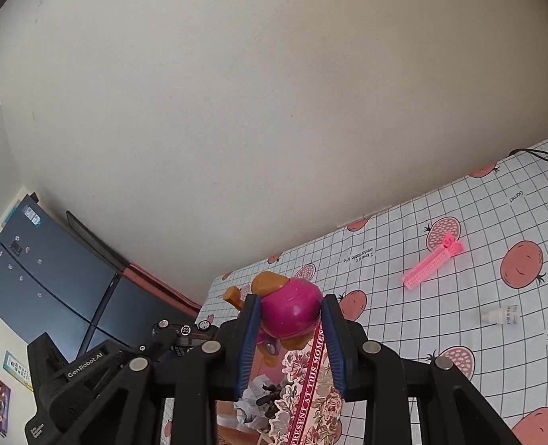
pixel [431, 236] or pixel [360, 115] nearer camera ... pixel [431, 236]
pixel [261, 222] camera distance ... 29.2 inches
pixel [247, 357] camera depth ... 3.1 inches
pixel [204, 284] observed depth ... 53.2 inches
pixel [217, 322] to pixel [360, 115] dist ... 28.1 inches
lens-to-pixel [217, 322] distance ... 29.2 inches
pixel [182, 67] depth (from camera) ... 16.8 inches
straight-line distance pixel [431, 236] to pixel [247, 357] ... 14.8 inches
